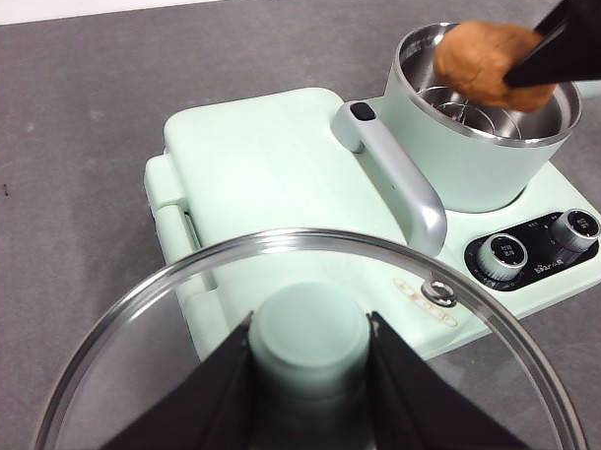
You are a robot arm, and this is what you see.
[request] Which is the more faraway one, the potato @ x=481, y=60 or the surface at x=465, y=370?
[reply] potato @ x=481, y=60
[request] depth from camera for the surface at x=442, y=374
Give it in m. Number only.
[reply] 0.172
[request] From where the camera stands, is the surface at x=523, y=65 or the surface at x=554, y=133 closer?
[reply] surface at x=523, y=65
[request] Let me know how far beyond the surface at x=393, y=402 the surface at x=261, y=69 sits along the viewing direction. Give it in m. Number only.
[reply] 0.493
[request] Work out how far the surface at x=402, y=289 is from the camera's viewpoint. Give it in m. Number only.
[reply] 0.191
